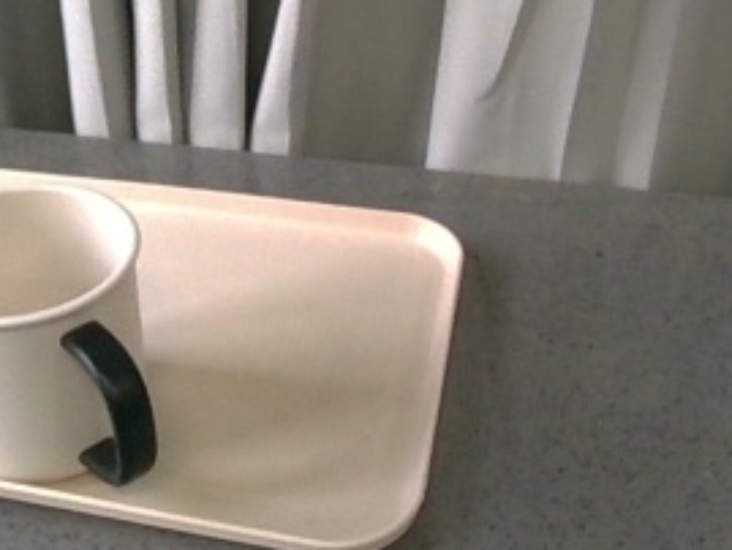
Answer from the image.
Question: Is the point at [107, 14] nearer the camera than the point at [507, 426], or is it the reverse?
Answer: The point at [507, 426]

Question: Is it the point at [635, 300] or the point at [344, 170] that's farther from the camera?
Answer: The point at [344, 170]

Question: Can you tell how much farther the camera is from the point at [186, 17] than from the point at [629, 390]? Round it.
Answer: 12 cm

